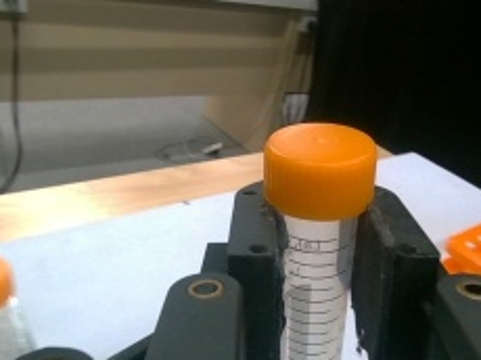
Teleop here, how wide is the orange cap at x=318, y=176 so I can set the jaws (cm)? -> 2.2cm.
